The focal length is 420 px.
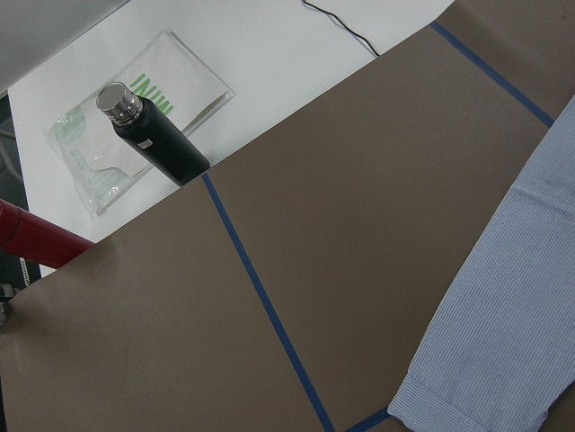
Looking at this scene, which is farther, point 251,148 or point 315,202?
point 251,148

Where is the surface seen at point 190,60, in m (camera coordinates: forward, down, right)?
(0.888, -0.335, -0.208)

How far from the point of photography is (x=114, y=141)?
0.87m

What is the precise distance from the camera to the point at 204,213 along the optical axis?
1.966ft

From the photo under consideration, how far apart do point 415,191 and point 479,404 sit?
24.2cm

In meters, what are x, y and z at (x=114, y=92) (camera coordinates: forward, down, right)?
(0.578, -0.175, -0.240)

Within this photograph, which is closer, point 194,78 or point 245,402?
point 245,402

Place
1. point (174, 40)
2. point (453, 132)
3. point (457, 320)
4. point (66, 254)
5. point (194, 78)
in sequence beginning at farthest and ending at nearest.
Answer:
point (174, 40) → point (194, 78) → point (66, 254) → point (453, 132) → point (457, 320)

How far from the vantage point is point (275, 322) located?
1.656ft

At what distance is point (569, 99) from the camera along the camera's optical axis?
0.50 metres

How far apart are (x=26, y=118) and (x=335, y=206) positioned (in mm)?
860

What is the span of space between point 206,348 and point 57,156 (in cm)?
63.3

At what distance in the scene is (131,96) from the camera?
583 millimetres

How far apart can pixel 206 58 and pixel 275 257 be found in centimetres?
54.4

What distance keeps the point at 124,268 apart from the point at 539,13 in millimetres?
670

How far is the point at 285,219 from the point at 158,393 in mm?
269

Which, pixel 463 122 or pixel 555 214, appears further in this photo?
pixel 463 122

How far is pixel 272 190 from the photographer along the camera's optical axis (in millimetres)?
578

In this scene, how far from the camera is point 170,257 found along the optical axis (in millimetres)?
588

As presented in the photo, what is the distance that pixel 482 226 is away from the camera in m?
0.47

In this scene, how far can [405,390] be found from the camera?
430 millimetres

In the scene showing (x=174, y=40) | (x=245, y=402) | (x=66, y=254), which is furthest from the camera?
(x=174, y=40)

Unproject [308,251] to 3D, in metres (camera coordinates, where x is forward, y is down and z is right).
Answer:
(0.526, 0.042, 0.026)
